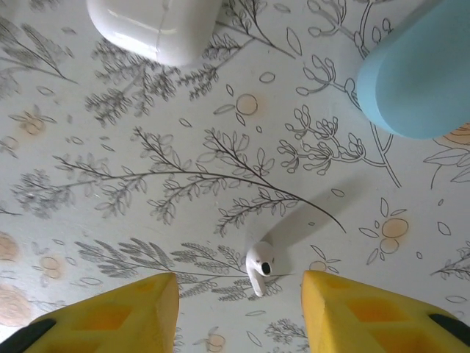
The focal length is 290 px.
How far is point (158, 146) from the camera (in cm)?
12.9
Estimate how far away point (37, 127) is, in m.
0.127
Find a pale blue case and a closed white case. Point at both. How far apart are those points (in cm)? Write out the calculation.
Pale blue case: at (418, 73), depth ≈ 9.6 cm
Closed white case: at (155, 25), depth ≈ 9.4 cm
Offset across the image ≈ 9.0 cm
Depth offset = 9.6 - 9.4 = 0.2 cm
Distance = √(offset across the image² + depth offset²) = √(9.0² + 0.2²) = 9.0 cm
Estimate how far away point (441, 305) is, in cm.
15.5
